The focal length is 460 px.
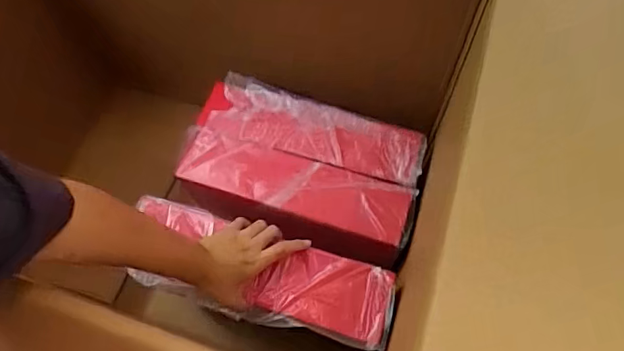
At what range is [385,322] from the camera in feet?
1.868

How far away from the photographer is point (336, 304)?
581 millimetres

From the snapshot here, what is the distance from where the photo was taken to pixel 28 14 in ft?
3.013

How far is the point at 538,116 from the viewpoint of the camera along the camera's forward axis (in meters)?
0.610

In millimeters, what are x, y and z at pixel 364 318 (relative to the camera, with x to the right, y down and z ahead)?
(66, 179, 572)

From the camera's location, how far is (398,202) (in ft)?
2.228

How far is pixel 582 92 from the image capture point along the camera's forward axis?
1.890ft

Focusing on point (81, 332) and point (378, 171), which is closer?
point (81, 332)

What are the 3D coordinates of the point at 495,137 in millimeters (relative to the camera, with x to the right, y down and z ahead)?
(254, -53, 634)

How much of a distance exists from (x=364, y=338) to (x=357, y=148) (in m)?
0.285

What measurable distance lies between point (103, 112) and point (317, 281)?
76.0 centimetres

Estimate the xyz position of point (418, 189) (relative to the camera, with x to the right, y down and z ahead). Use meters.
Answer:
(0.161, 0.021, 0.689)

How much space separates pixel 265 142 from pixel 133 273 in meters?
0.271

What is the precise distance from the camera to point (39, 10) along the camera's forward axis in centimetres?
92.4

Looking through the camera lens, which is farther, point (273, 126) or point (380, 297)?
point (273, 126)

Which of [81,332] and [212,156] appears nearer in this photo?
[81,332]

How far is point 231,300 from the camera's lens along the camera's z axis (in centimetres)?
56.6

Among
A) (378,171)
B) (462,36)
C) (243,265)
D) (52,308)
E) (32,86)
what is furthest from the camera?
(32,86)

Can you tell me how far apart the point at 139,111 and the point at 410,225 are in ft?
2.332

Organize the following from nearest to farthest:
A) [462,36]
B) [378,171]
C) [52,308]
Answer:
[52,308]
[462,36]
[378,171]

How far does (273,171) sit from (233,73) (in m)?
0.190

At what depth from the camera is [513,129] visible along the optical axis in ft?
2.054

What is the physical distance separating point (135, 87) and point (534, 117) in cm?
82.7
